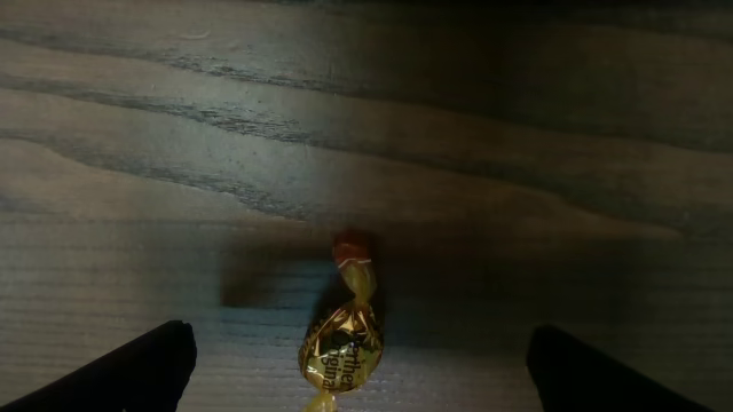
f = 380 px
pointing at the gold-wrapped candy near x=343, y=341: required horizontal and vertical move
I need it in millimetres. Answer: left 6, then down 2
